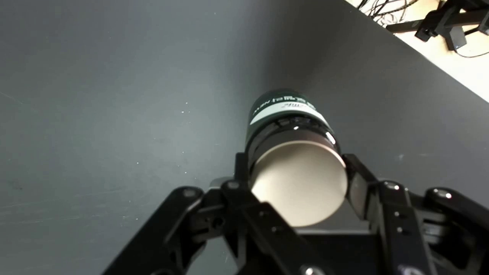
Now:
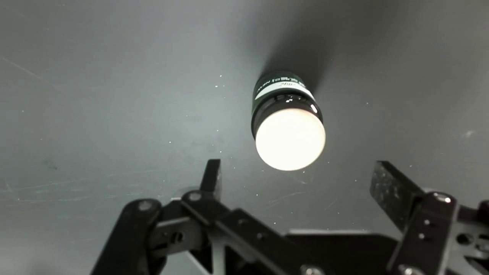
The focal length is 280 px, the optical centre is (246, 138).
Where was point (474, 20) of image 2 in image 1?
[394, 62]
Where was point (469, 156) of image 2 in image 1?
[405, 177]
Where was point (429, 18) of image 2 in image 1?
[360, 60]
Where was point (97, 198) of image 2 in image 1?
[61, 219]
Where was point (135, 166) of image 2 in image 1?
[102, 186]
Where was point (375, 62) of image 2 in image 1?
[319, 94]
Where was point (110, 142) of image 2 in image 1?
[79, 163]
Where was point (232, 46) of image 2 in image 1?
[196, 77]
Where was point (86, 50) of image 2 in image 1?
[63, 77]
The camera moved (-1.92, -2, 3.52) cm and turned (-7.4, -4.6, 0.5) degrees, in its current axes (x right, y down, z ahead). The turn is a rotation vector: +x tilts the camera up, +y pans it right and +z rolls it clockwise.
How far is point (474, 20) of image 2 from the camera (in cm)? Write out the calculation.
Same point in image 1: (394, 62)
Lens distortion: small
With the camera's turn undone = (394, 62) rotated by (7.4, 4.6, -0.5) degrees = (431, 15)
Disparity in x = 431 − 474 = -43 px
Pixels from centre = 431 − 246 = 185 px
Depth = (focal length × move right − pixels from centre × move ahead) ÷ disparity = (280 × (-1.92) − 185 × 3.52) ÷ (-43) = (-537.6 − 651.2) ÷ (-43) = -1188.8 ÷ (-43) = 27.6 cm
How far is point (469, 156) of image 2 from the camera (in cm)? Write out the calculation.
Same point in image 1: (405, 177)
Lens distortion: small
With the camera's turn undone = (405, 177) rotated by (7.4, 4.6, -0.5) degrees = (435, 140)
Disparity in x = 435 − 469 = -34 px
Pixels from centre = 435 − 246 = 189 px
Depth = (focal length × move right − pixels from centre × move ahead) ÷ disparity = (280 × (-1.92) − 189 × 3.52) ÷ (-34) = (-537.6 − 665.28) ÷ (-34) = -1202.88 ÷ (-34) = 35.4 cm
